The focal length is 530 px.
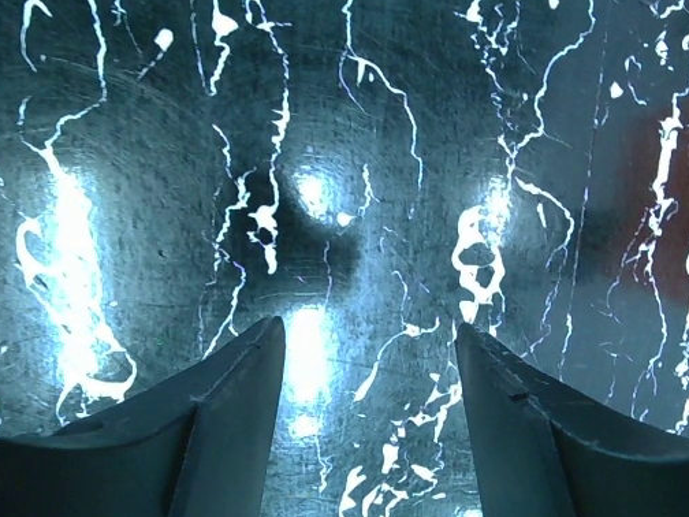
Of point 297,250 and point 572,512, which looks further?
point 297,250

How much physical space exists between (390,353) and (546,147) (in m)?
0.113

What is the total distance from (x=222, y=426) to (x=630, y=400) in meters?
0.248

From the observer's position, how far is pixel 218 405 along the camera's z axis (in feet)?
0.292

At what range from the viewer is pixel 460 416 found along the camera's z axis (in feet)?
0.803

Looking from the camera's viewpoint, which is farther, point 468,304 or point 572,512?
point 468,304

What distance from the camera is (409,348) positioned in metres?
0.232

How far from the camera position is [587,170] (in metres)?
0.236

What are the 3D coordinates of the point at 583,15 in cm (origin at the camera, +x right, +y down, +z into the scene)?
(10.2, -10.4, 22.1)

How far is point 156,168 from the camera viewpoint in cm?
19.6

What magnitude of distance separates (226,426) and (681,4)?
0.264 m

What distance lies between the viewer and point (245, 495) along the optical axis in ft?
0.354

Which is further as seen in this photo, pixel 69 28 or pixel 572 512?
pixel 69 28

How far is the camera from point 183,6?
188mm

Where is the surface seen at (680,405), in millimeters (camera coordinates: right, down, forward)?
(183, 80, 276)

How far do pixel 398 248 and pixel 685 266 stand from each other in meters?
0.155

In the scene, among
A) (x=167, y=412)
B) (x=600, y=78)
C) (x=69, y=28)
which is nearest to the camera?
(x=167, y=412)

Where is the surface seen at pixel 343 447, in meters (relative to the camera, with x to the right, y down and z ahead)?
(0.000, 0.084, 0.234)

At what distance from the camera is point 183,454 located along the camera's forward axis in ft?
0.246

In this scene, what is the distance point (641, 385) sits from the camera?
0.267 m

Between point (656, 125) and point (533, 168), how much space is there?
6.8 centimetres

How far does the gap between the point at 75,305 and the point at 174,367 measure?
1.65 inches

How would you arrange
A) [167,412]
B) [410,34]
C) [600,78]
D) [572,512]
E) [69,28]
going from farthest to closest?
[600,78] → [410,34] → [69,28] → [167,412] → [572,512]
